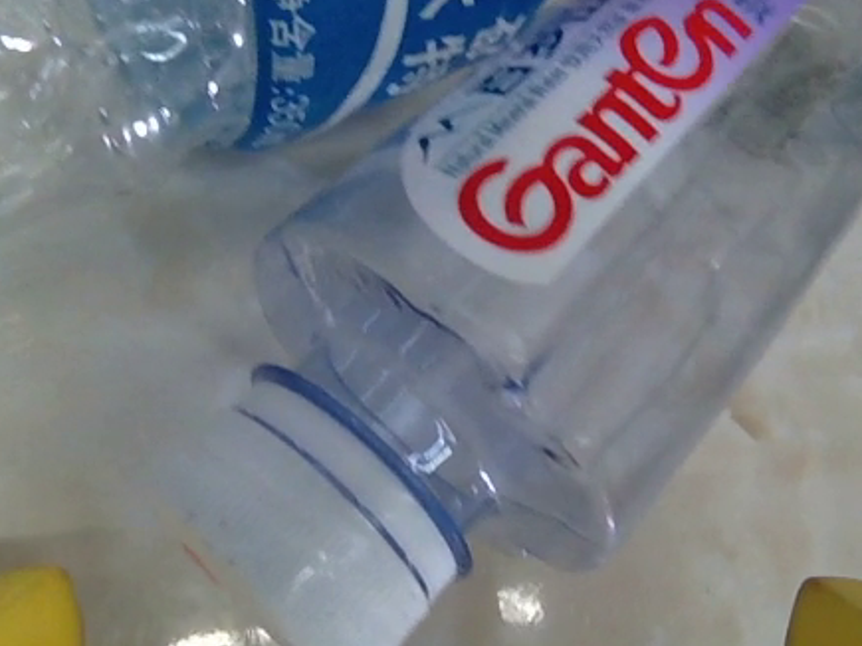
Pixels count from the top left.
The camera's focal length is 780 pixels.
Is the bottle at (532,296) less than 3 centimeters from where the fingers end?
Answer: No
